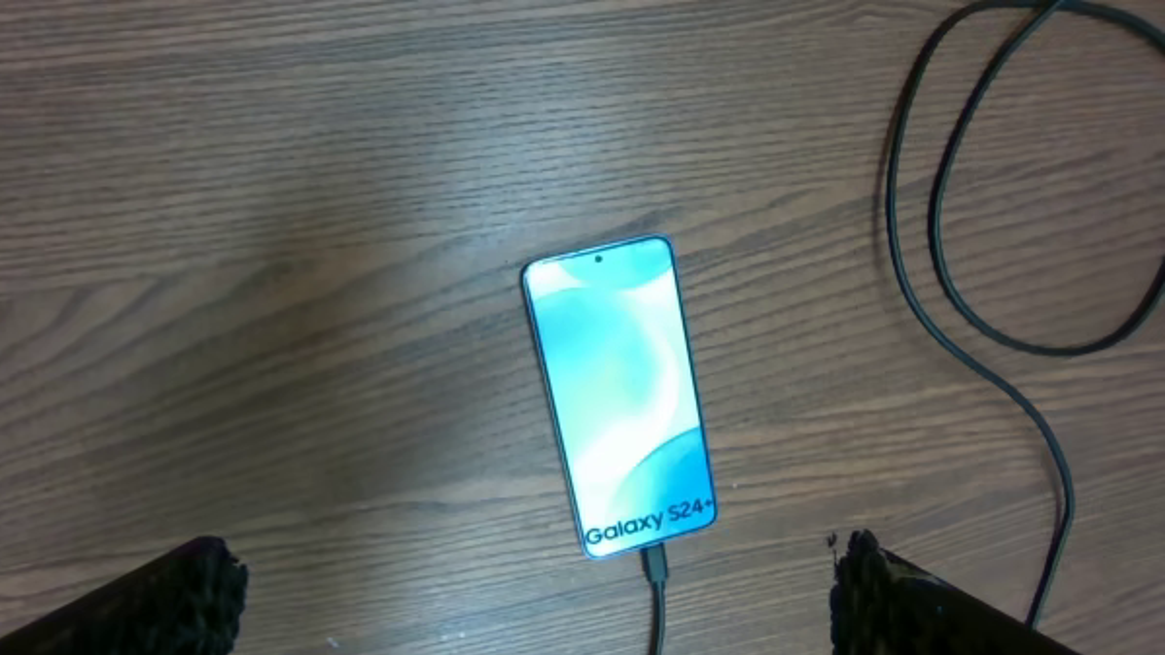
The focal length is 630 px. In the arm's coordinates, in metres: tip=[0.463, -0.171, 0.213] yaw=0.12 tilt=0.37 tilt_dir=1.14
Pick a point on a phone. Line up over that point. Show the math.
Phone: at (601, 290)
Where the gripper would land: (451, 358)
Offset right in the image ≈ 0.071 m
Offset up in the image ≈ 0.034 m
Image right, in the arm's axes = (cos(yaw), sin(yaw)) = (cos(0.12), sin(0.12)) = (0.993, 0.120)
Image up, in the arm's axes = (-sin(yaw), cos(yaw)) = (-0.120, 0.993)
Move = offset right * image right + offset up * image up = 0.071 * (0.993, 0.120) + 0.034 * (-0.120, 0.993) = (0.066, 0.042) m
Target = tip + move = (0.463, -0.171) + (0.066, 0.042) = (0.529, -0.129) m
Distance to move = sqrt(0.066^2 + 0.042^2) = 0.078 m
Lined up to begin with (within 0.02 m)? 0.078 >= 0.02, so no
